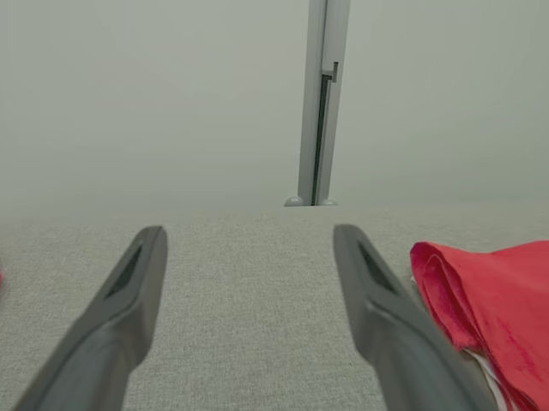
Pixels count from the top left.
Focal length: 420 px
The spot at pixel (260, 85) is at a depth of seven hundred sixty-seven millimetres.
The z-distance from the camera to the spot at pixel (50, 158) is seven hundred seventy millimetres.
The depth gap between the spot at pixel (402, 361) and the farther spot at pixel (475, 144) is seven hundred eighty-one millimetres.
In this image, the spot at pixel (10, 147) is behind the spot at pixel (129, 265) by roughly six hundred sixty-one millimetres.
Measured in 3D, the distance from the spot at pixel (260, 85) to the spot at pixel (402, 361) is seven hundred thirty-nine millimetres.
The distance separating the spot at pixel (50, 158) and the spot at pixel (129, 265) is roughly seven hundred eighty-eight millimetres.
